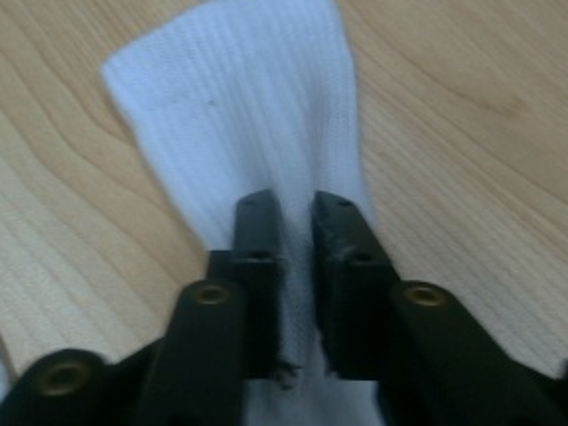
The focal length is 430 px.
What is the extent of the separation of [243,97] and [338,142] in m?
0.026

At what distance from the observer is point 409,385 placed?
6.4cm

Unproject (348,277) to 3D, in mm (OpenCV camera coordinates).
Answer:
(11, 11, 75)

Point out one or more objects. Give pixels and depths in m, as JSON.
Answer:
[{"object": "white sock", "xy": [257, 103], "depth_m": 0.103}]

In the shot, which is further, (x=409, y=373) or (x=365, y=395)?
(x=365, y=395)

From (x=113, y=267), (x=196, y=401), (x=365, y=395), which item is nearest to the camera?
(x=196, y=401)

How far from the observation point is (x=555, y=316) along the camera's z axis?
4.53 inches

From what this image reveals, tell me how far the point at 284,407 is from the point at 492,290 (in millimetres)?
64

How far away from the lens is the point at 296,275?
9.1 centimetres

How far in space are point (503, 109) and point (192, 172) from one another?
0.094 m

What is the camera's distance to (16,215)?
111mm

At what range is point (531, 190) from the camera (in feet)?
0.408

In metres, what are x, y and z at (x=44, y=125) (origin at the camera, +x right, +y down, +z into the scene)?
(-0.069, -0.025, 0.119)

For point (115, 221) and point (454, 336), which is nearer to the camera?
point (454, 336)

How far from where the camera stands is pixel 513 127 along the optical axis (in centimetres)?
12.9

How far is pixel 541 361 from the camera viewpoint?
0.112 m

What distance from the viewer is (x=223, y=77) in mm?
107

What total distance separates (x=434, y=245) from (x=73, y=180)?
10.0 centimetres
